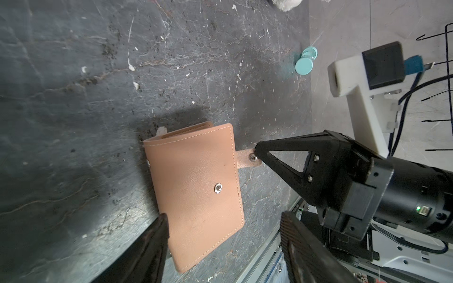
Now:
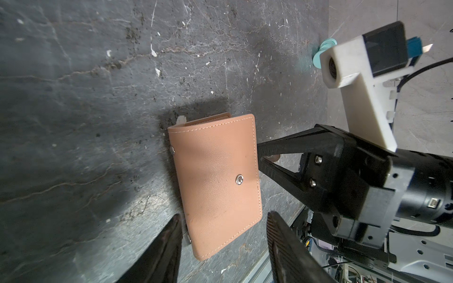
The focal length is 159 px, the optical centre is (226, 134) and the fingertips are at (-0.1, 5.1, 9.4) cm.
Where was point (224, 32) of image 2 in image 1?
[204, 44]
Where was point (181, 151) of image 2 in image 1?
[157, 164]
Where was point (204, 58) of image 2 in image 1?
[184, 70]
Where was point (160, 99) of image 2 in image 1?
[138, 112]
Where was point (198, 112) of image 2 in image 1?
[179, 122]
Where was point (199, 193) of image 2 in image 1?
[176, 204]
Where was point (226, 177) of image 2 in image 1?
[204, 187]
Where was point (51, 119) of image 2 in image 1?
[22, 138]
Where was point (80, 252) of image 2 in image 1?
[54, 270]
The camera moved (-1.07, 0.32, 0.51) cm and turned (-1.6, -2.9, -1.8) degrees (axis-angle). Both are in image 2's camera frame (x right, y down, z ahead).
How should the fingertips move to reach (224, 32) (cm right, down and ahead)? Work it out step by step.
Same point in image 1: (204, 44)
Lens distortion: small
Without the rotation = (204, 44) rotated by (1.6, 2.9, 1.8) degrees = (215, 38)
Parallax in x = 215 − 224 = -9 px, too small to triangulate
Depth by eye ≈ 17.1 cm
Right of the camera ≈ -0.2 cm
Down from the camera ≈ -10.2 cm
From the fingertips = (right, down, depth) − fingertips = (-0.2, -10.2, 17.1) − (-0.1, 5.1, 9.4) = (-0.1, -15.3, 7.7) cm
Would the fingertips close on that exact spot? no
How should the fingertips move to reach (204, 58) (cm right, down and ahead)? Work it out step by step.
Same point in image 1: (184, 70)
Lens distortion: small
Without the rotation = (184, 70) rotated by (1.6, 2.9, 1.8) degrees = (194, 64)
Parallax in x = 194 − 204 = -10 px
Pixels from centre = 194 − 226 = -32 px
Depth = (focal length × move right − pixels from centre × move ahead) / parallax = (159 × (-1.07) − (-32) × 0.51) / (-10) = (-170.13 − (-16.32)) / (-10) = -153.81 / (-10) = 15.4 cm
Right of the camera ≈ -2.1 cm
Down from the camera ≈ -6.9 cm
From the fingertips = (right, down, depth) − fingertips = (-2.1, -6.9, 15.4) − (-0.1, 5.1, 9.4) = (-2.0, -12.0, 6.0) cm
Would the fingertips close on that exact spot? no
